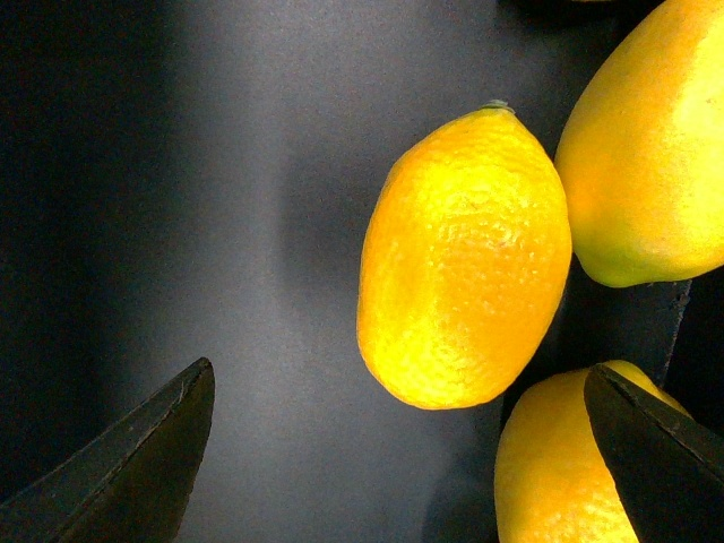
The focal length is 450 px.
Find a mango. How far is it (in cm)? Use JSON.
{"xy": [645, 147], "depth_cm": 10.0}
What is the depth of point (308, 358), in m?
0.170
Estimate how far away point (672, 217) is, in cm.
10.1
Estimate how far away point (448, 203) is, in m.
0.102
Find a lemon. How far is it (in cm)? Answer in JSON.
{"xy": [465, 260], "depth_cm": 10.1}
